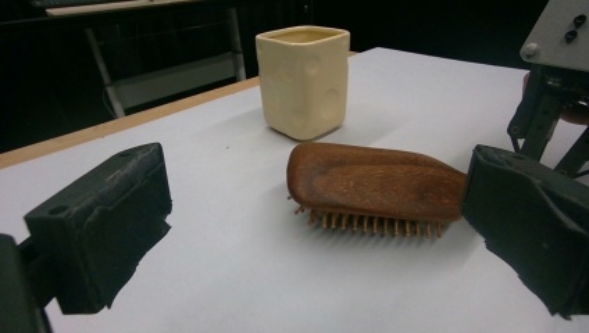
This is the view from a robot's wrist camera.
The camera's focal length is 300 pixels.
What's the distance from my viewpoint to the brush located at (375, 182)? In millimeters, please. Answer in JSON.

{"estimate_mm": 215}

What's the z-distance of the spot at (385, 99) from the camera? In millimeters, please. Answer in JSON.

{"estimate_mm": 447}

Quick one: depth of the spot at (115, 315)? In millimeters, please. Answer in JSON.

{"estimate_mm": 181}

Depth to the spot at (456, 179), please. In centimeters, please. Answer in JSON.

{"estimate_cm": 21.1}

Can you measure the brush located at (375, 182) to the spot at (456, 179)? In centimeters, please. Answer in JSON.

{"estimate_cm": 5.6}

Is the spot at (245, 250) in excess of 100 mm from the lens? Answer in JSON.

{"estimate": true}

